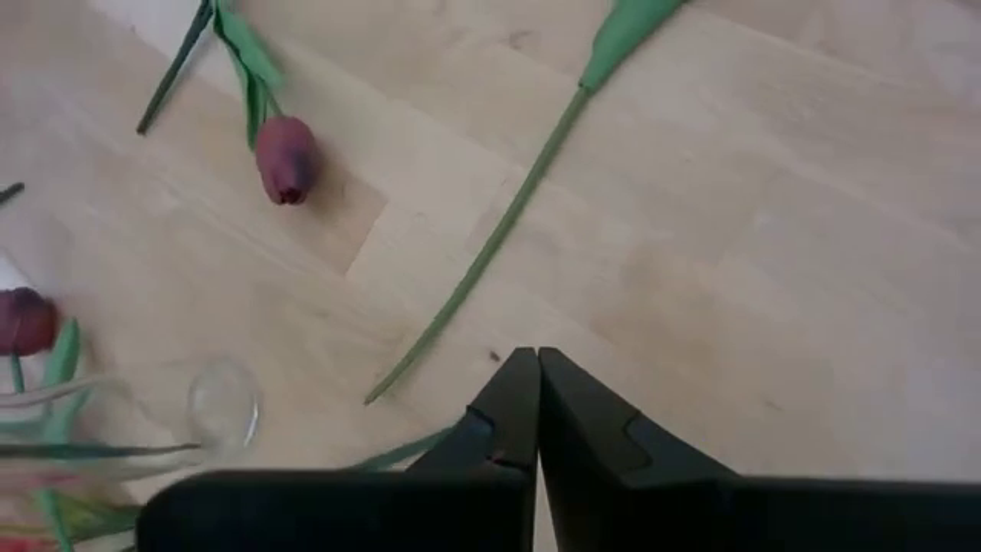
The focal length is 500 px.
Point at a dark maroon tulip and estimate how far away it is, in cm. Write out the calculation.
Location: (284, 158)
Edges: (288, 117), (288, 204)
Size in the image = 204 - 117 = 87 px
Real size ~ 4.5 cm
Depth = focal length * real size / size in the image = 500 * 4.5 / 87 = 25.9 cm
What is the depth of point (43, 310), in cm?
33.3
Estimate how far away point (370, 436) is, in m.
0.242
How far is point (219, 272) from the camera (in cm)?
29.0
